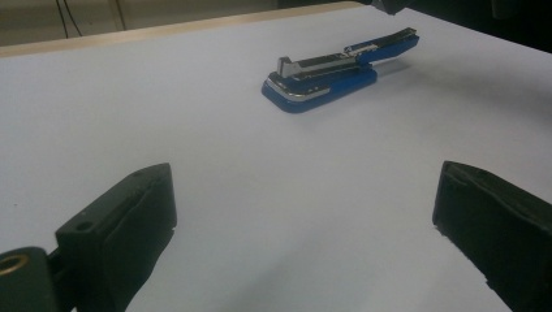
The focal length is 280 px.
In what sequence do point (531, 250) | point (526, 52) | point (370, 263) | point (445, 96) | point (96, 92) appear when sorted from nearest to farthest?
point (531, 250)
point (370, 263)
point (96, 92)
point (445, 96)
point (526, 52)

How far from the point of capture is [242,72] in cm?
32.1

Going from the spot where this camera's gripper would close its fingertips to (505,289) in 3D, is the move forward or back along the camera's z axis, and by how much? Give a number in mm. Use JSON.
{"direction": "back", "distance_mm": 46}

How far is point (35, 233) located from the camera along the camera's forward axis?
0.160 metres

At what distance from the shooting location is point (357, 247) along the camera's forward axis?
0.169 meters

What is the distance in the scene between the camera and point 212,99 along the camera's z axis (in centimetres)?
27.5

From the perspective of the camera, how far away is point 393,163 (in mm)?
228

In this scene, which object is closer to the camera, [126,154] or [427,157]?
[126,154]

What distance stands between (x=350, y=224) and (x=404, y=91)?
203 millimetres

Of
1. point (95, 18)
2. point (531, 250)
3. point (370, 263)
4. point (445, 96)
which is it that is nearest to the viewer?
point (531, 250)

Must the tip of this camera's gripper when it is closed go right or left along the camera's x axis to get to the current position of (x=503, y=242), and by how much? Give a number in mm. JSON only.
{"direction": "right", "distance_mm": 45}

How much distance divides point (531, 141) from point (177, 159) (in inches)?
12.73

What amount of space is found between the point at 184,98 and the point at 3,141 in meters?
0.139

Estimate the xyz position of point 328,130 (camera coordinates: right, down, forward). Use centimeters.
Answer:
(4.7, -2.3, 25.2)

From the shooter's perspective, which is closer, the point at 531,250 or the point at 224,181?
the point at 531,250

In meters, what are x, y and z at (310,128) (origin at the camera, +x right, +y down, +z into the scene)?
(0.030, -0.025, 0.253)

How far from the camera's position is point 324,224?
0.590 ft

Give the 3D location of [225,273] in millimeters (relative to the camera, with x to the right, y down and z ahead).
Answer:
(-27, 63, 151)

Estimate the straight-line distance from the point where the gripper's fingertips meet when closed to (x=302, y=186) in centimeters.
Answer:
9.0

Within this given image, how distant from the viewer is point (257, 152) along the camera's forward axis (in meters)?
0.224

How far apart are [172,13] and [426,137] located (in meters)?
1.497

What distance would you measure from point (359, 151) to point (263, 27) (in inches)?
11.17

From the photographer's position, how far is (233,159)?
0.711 feet

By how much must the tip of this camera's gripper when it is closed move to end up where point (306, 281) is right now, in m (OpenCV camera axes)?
(0.007, 0.060, 0.039)

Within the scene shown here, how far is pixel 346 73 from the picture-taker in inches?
11.95

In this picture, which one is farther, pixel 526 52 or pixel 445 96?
pixel 526 52

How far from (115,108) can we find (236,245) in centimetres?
17.6
